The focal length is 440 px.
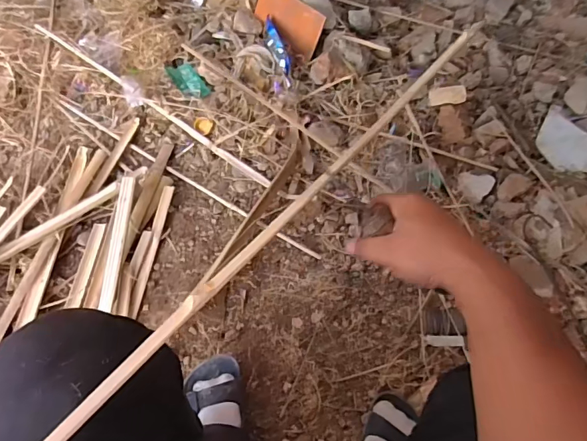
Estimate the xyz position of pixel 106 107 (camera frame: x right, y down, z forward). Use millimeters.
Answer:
(-431, -261, 1017)

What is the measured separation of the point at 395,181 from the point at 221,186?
37.3 centimetres

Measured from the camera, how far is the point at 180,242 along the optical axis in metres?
0.888

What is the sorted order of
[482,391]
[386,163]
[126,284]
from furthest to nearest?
[386,163]
[126,284]
[482,391]

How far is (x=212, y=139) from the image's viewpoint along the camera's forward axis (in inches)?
38.61

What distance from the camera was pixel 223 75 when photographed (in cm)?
100.7

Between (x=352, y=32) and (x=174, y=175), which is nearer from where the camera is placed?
(x=174, y=175)

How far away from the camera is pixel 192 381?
747 mm

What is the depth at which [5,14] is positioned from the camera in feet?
3.560

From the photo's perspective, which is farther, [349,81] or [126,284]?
[349,81]

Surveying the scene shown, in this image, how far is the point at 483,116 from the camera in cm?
99.9

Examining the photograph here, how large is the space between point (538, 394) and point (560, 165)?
86.4cm

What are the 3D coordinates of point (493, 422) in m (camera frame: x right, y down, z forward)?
(0.143, 0.145, 0.317)

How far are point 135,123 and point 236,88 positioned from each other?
0.242 m

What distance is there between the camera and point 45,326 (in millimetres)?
381

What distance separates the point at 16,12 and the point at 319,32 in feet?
2.461

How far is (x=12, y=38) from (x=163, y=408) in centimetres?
103.0

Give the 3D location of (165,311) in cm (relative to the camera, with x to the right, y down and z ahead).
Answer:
(-23.8, 16.8, 81.8)

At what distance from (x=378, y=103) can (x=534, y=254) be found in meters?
0.461

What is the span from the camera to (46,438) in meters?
0.346

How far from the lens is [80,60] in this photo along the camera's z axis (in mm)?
1036

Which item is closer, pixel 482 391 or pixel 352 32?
pixel 482 391

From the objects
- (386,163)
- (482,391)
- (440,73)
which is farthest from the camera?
(440,73)
